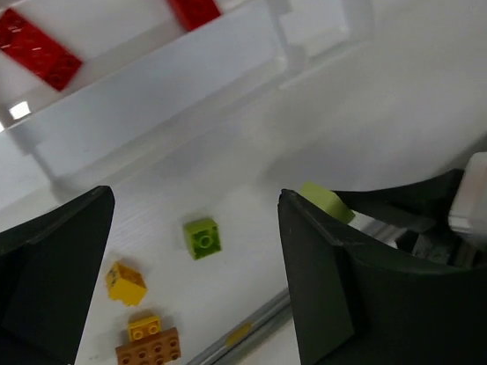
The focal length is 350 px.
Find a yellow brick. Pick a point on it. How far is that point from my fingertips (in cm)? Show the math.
Where the fingertips would meet: at (191, 195), depth ~ 14.9 cm
Yellow brick: at (126, 283), depth ~ 31.9 cm
Forward = object depth - fingertip depth = 31.9 - 14.9 = 17.0 cm
Right of the fingertips ~ -6.7 cm
Down from the fingertips ~ 10.1 cm
Distance = sqrt(forward**2 + right**2 + down**2) = sqrt(17.0**2 + (-6.7)**2 + 10.1**2) = 20.9 cm
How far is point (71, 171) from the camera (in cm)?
30.6
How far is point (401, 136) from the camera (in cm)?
45.9
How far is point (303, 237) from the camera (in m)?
0.108
